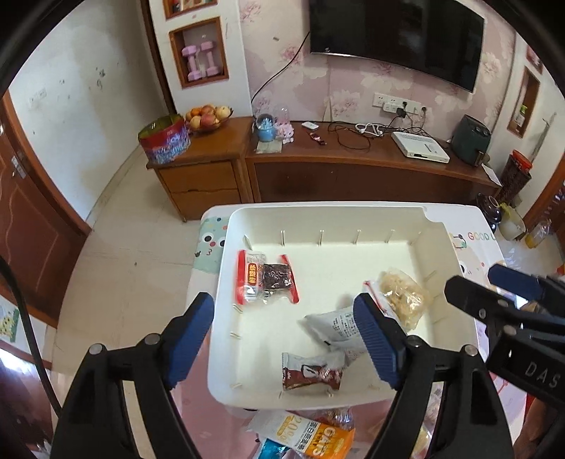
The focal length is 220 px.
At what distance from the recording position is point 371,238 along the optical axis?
339 millimetres

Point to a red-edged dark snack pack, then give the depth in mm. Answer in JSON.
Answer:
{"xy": [268, 278], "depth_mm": 302}

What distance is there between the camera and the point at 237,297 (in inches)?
11.15

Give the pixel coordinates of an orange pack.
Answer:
[328,445]

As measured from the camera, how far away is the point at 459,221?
0.363 meters

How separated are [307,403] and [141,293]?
1.190 meters

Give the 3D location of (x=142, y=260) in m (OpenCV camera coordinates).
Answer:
(-0.852, 0.132, 1.143)

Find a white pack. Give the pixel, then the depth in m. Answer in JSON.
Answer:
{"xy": [335, 326], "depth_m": 0.228}

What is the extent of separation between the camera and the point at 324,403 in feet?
0.527

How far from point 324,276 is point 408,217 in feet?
0.530

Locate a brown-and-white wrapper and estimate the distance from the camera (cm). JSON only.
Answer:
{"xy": [311, 374], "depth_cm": 22.8}

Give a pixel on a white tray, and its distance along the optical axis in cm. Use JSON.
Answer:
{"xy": [226, 282], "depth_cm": 25.0}

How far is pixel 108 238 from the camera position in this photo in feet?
4.167

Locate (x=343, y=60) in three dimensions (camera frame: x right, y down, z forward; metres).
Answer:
(0.339, -0.978, 0.848)

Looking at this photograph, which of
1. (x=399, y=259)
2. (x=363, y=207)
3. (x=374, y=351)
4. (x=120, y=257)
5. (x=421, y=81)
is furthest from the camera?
(x=120, y=257)

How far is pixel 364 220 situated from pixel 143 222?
4.948ft

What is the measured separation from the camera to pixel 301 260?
1.111 feet

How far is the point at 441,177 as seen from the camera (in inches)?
38.26

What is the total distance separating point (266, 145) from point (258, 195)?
298mm

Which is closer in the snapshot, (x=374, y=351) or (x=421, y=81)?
(x=374, y=351)

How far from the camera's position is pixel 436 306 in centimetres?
25.6

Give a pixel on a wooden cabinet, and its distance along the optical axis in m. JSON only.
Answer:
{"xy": [353, 169], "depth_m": 1.041}
